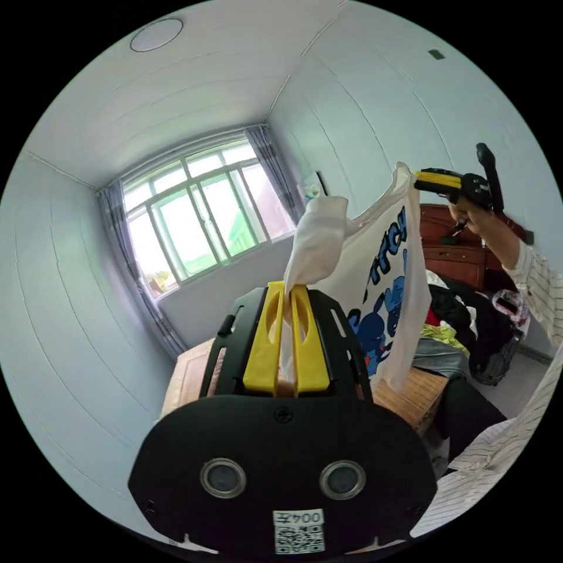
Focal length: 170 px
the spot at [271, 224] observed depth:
2.824 metres
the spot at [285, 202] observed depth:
2.657 metres
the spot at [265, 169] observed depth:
2.456 metres
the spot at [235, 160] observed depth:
2.419 metres
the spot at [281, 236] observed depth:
2.884 metres
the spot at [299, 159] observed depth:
2.192 metres
